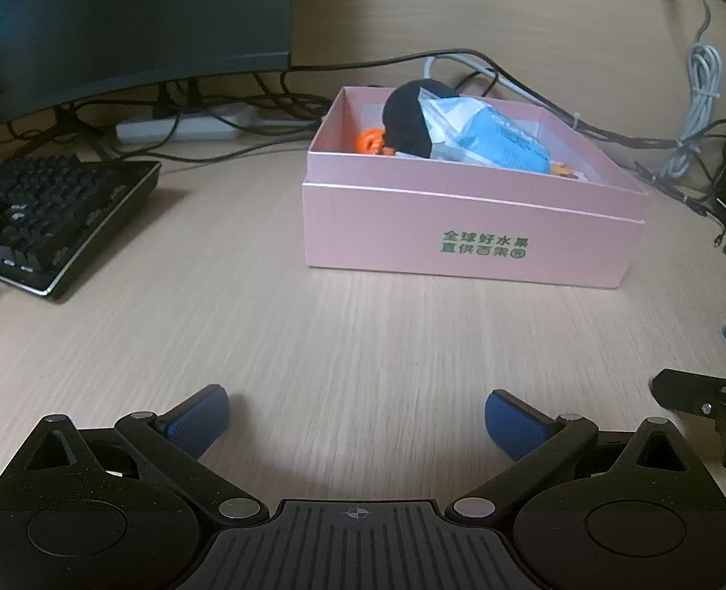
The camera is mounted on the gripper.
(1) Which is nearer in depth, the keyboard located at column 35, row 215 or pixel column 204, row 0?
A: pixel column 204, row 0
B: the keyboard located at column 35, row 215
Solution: B
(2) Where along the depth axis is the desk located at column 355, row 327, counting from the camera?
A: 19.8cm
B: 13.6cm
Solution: A
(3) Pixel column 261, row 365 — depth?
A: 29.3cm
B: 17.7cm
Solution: B
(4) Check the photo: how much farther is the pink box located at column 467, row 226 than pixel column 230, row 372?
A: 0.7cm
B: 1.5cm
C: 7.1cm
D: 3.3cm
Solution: D
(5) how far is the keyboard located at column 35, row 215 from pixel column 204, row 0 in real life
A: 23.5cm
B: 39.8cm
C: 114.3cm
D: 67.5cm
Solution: A
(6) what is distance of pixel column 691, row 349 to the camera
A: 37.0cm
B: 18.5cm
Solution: B
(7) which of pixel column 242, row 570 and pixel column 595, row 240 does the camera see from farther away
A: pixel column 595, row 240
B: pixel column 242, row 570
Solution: A
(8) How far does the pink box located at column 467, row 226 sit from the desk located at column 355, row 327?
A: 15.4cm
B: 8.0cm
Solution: B
